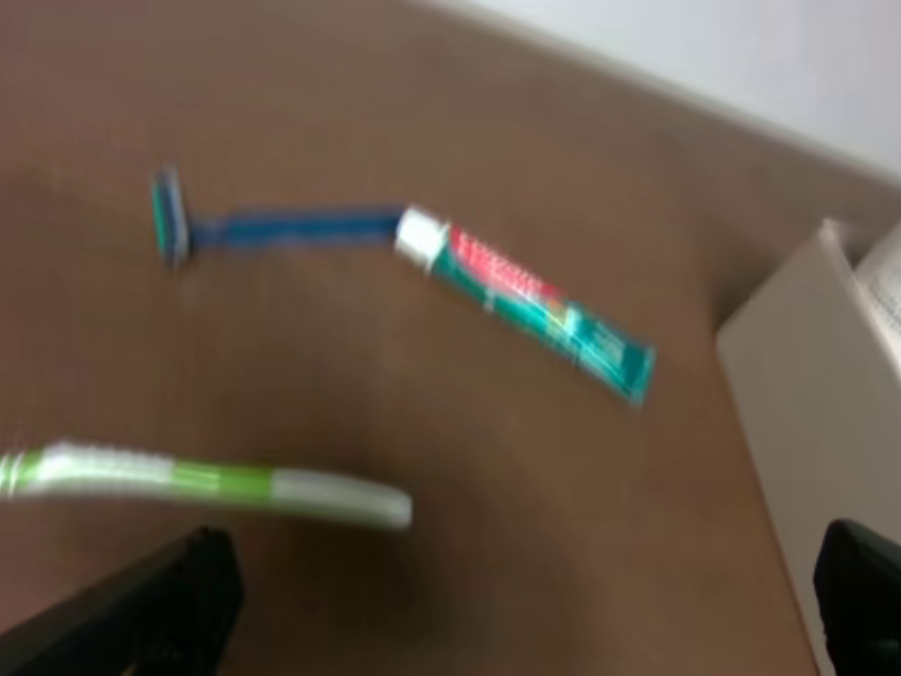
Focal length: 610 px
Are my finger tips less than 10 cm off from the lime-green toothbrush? no
